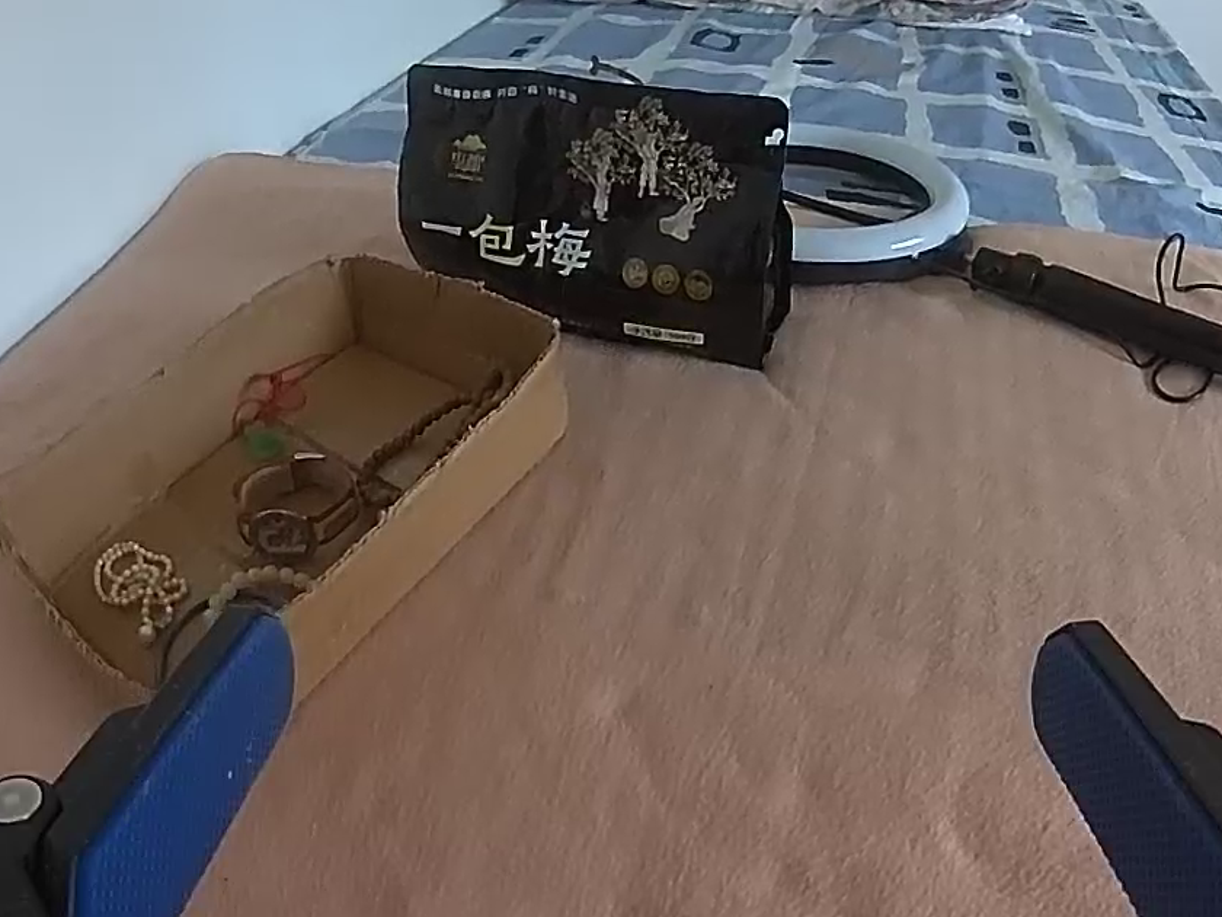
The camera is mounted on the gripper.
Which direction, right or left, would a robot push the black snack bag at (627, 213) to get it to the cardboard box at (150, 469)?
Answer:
Left.
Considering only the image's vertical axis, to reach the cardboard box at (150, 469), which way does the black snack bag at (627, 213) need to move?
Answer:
Down.
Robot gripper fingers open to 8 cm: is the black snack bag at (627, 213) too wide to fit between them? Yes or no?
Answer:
Yes.
